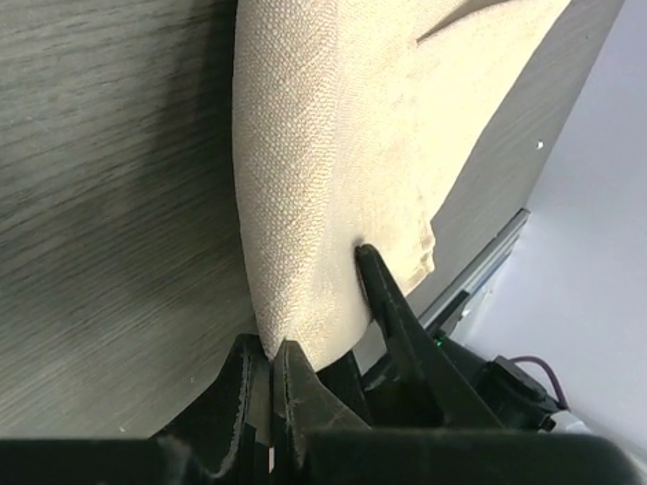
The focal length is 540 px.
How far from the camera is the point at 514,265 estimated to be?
83.6 cm

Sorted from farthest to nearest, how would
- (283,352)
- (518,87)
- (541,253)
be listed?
(541,253)
(518,87)
(283,352)

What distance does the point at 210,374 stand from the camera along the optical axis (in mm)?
225

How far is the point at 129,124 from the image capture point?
5.04 inches

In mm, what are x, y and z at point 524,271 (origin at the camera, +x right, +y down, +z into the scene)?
(299, 44, 831)

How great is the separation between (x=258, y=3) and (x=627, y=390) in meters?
0.863

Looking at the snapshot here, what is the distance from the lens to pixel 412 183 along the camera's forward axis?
0.876 ft

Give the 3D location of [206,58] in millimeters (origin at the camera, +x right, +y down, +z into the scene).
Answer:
(-30, -47, 139)

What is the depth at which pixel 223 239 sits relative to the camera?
18.5cm

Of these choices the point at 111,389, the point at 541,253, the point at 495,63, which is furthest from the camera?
the point at 541,253

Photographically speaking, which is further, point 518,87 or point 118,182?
point 518,87

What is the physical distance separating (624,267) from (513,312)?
0.177 meters

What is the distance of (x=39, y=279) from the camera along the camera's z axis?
12.6 cm

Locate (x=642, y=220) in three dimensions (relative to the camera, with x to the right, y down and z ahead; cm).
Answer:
(39.9, -2.6, 70.8)

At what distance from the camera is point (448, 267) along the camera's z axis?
524 mm

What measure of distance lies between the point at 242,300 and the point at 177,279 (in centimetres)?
4.7

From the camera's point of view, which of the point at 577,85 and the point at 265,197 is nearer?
the point at 265,197

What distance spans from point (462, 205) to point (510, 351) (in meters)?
0.529

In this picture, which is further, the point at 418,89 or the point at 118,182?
the point at 418,89

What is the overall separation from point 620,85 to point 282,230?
0.652 meters

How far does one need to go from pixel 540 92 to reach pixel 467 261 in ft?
0.613

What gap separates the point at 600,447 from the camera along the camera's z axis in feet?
0.115

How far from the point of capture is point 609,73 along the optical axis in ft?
2.156
